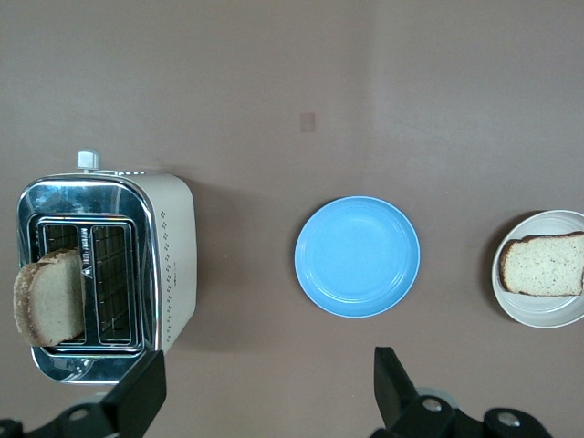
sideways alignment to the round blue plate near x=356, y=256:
Right 0.109 m.
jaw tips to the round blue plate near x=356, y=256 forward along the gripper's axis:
0.409 m.
